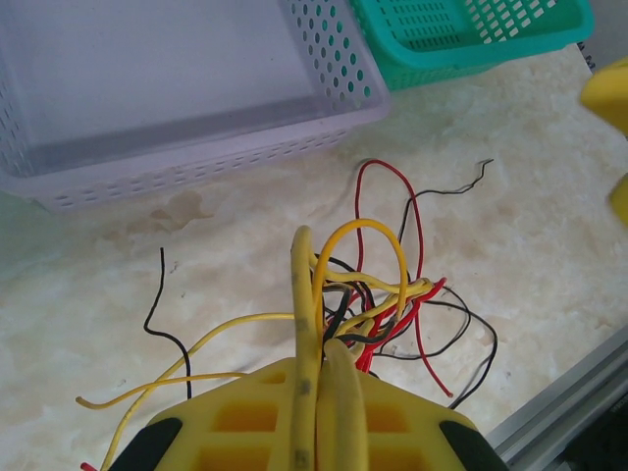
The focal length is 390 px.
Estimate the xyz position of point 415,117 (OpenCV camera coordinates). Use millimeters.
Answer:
(113, -127, 402)

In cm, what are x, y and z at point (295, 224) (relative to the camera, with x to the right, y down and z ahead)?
(-1.0, -1.2, 32.8)

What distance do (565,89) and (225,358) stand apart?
539 millimetres

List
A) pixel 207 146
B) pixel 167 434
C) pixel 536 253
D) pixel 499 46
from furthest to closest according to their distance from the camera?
1. pixel 536 253
2. pixel 499 46
3. pixel 207 146
4. pixel 167 434

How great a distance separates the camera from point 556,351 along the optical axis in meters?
0.39

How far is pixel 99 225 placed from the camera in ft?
0.91

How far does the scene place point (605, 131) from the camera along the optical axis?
20.09 inches

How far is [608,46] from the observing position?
1.865 ft

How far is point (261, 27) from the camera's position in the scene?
1.179 feet

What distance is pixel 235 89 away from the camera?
33.6 cm

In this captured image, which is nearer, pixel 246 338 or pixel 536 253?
pixel 246 338

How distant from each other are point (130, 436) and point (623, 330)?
0.51m

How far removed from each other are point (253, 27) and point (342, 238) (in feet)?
0.70

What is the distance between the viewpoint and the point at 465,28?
17.91 inches

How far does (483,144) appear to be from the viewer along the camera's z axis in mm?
426

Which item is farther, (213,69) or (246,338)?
(213,69)

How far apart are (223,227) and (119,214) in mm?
76
